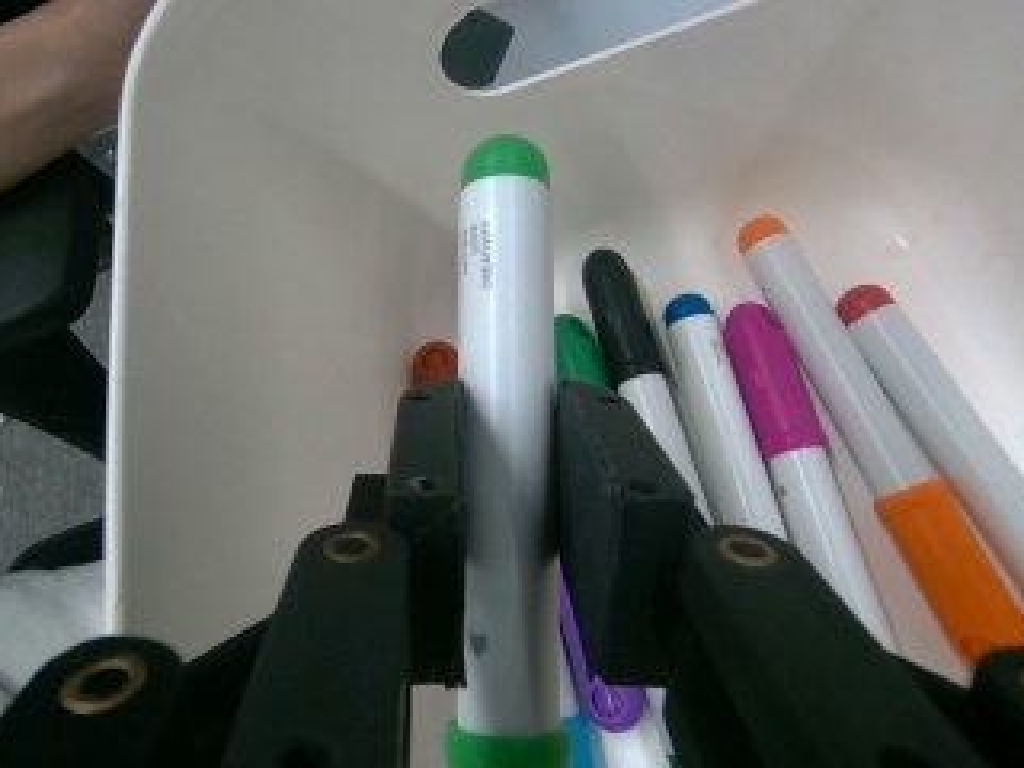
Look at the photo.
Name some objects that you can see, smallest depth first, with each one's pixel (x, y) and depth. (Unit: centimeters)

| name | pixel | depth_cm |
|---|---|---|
| purple marker | [616, 708] | 18.0 |
| purple marker | [785, 424] | 18.6 |
| blue marker | [712, 404] | 19.5 |
| orange marker | [436, 360] | 21.6 |

